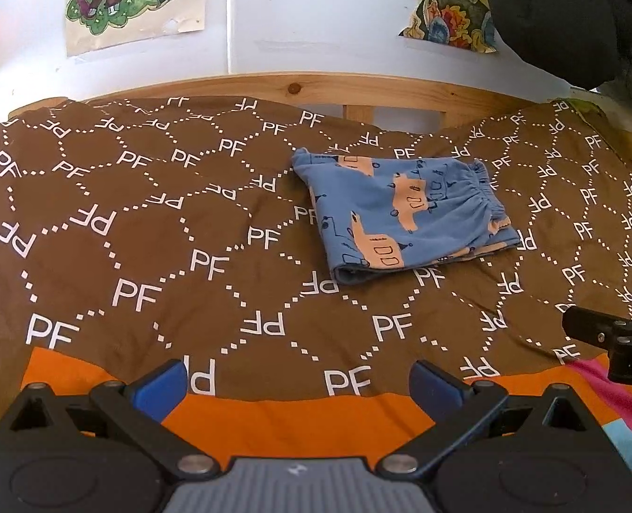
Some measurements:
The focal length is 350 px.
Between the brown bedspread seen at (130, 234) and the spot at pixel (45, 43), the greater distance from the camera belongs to the spot at pixel (45, 43).
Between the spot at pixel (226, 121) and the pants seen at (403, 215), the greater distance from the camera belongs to the spot at pixel (226, 121).
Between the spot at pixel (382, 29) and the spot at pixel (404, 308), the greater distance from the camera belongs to the spot at pixel (382, 29).
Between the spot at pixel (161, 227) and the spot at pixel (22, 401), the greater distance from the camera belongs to the spot at pixel (161, 227).
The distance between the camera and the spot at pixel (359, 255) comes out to 286 mm.
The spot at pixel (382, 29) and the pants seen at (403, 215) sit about 414 mm from each other.
